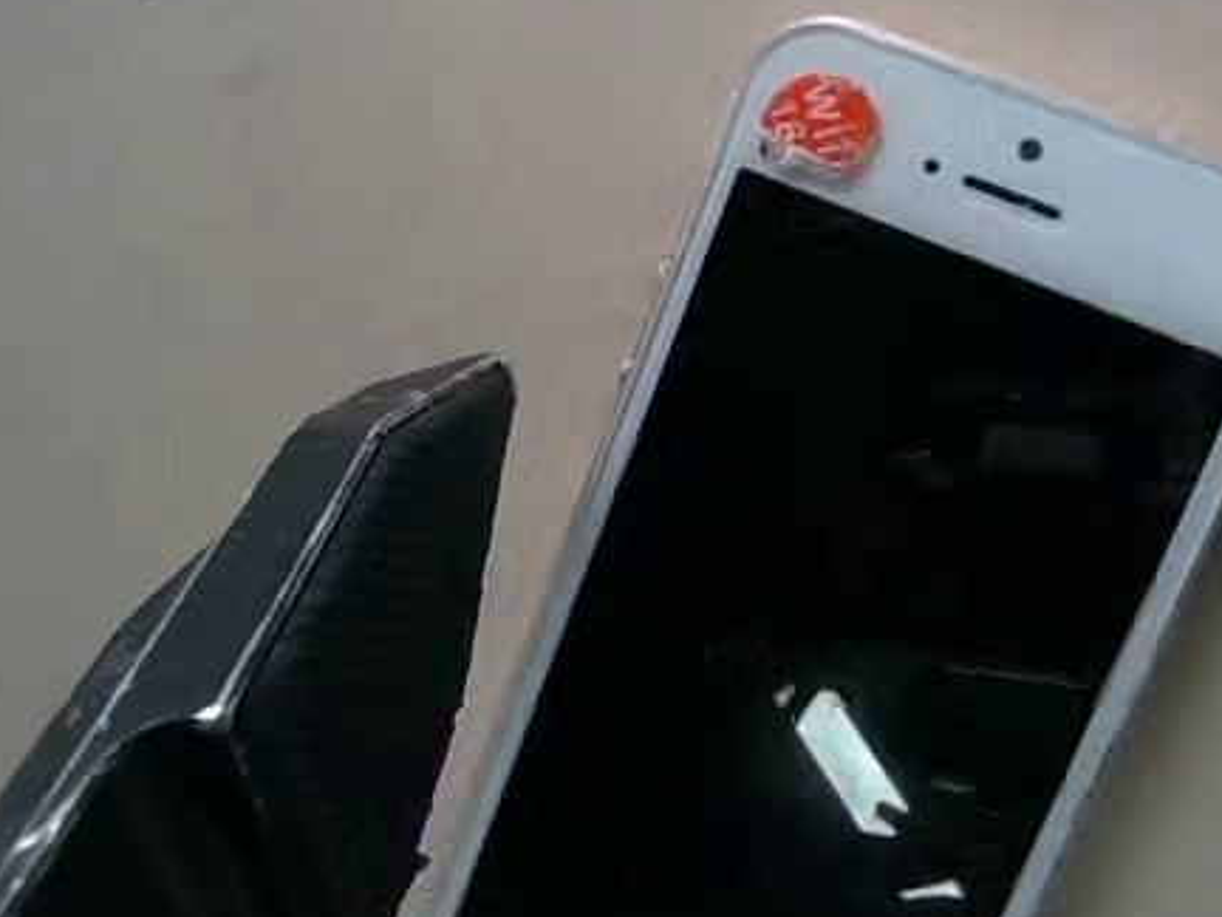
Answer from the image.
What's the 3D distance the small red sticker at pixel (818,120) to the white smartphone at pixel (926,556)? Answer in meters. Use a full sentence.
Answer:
The small red sticker at pixel (818,120) and the white smartphone at pixel (926,556) sit about 0.043 meters from each other.
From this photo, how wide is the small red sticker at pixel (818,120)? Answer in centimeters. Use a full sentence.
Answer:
The physical width of the small red sticker at pixel (818,120) comes out to 1.2 centimeters.
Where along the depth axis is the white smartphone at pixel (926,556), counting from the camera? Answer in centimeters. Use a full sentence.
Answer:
The white smartphone at pixel (926,556) appears at a camera distance of 10.4 centimeters.
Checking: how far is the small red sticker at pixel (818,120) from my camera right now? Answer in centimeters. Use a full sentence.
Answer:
The small red sticker at pixel (818,120) lies at roughly 11.0 centimeters from the camera.
